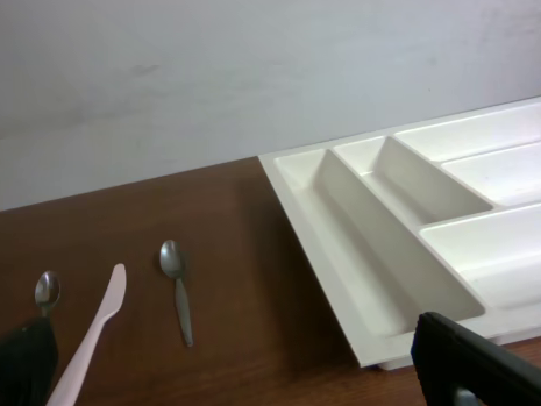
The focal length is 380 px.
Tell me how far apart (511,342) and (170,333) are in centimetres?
25.8

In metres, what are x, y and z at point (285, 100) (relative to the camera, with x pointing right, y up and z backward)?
(0.023, 0.164, -0.609)

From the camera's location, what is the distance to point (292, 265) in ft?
1.241

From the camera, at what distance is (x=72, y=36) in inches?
19.66

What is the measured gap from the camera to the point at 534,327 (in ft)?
0.814

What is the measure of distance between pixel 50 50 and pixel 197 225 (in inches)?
12.85

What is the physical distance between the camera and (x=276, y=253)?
400mm

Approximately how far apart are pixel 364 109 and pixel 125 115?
15.37 inches

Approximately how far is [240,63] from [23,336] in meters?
0.545

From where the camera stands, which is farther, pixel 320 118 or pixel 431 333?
pixel 320 118

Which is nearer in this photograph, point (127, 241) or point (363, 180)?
point (363, 180)

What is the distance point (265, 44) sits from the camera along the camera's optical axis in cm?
56.4

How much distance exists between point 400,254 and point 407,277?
21mm

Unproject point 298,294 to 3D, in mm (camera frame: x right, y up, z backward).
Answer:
(24, -83, -344)

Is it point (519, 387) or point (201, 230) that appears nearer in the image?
point (519, 387)

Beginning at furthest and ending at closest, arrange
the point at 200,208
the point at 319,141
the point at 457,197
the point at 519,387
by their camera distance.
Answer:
the point at 319,141 > the point at 200,208 > the point at 457,197 > the point at 519,387

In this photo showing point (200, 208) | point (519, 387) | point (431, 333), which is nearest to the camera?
point (519, 387)

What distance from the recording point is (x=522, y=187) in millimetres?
453

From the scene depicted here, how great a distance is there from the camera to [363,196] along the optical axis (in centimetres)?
41.5

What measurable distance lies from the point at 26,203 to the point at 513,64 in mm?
850

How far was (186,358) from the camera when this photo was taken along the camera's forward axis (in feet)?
0.970

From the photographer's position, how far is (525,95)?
70.4cm

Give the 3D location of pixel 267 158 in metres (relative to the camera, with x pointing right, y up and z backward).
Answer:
(-0.006, 0.059, -0.507)
